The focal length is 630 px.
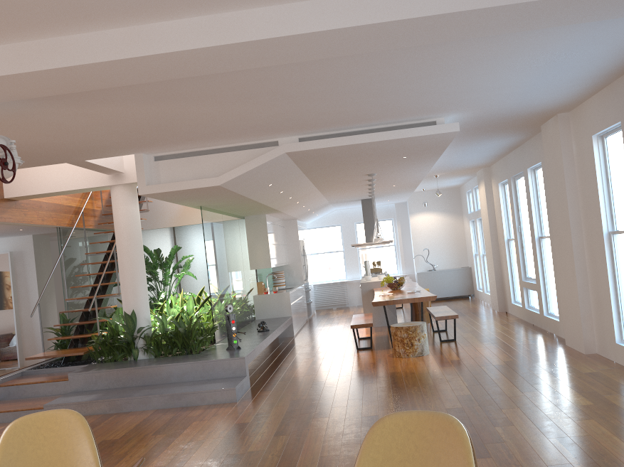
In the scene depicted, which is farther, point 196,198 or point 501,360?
point 196,198

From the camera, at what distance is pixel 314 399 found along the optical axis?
20.4 ft

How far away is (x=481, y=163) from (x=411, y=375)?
17.4ft

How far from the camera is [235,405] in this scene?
6352 millimetres

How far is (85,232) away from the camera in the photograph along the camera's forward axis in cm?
1051

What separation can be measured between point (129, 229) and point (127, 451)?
11.3ft

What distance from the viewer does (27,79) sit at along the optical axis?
3689 millimetres

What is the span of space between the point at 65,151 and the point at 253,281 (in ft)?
19.5

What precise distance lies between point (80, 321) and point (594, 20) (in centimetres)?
752

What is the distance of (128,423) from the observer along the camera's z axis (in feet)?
20.0

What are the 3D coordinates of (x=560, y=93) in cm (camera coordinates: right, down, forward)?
(236, -133, 603)

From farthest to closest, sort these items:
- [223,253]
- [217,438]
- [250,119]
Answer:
[223,253], [250,119], [217,438]

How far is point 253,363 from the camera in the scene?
8.86m

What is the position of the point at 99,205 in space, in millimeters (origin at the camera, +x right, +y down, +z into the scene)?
(-3665, -489, 10889)

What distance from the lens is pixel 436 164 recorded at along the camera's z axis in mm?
10510

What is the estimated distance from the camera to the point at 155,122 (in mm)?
5433

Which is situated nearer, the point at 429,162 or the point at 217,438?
the point at 217,438

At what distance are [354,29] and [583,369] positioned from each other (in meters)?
4.50

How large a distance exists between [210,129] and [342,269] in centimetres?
1092

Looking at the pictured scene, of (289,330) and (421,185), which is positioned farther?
(421,185)

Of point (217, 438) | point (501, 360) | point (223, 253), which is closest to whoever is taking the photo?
point (217, 438)

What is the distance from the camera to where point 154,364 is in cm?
722

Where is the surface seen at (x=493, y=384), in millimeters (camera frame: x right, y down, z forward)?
(1744, 1457, 6031)
